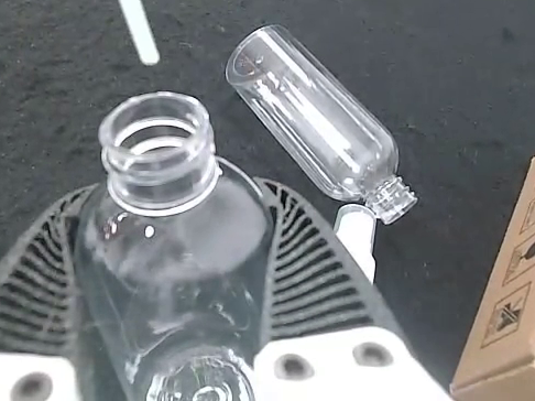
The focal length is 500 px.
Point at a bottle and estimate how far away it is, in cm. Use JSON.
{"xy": [174, 234], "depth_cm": 10.3}
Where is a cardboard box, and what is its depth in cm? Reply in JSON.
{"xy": [512, 355], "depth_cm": 16.4}
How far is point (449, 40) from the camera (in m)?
0.34
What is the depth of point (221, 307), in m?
0.11
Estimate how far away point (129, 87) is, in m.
0.28
